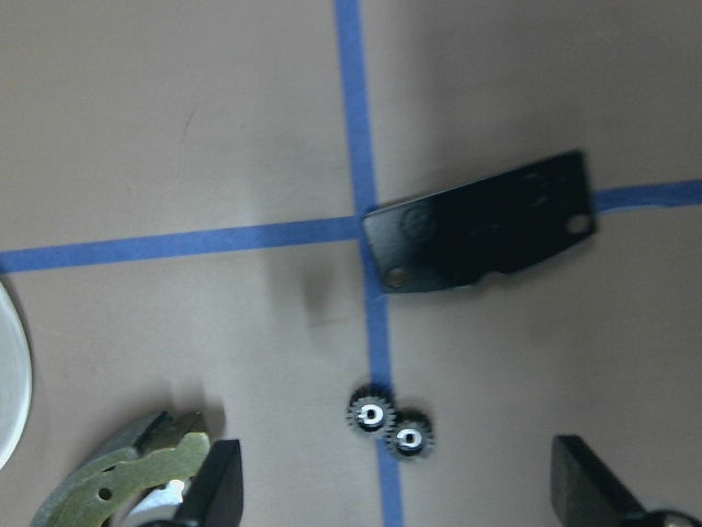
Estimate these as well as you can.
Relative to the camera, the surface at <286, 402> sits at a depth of 23.5 cm.
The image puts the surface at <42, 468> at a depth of 25.0 cm.
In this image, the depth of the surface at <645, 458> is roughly 23.0 cm.
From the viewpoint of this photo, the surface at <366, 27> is 19.9 cm away.
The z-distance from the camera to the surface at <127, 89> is 21.0 cm.
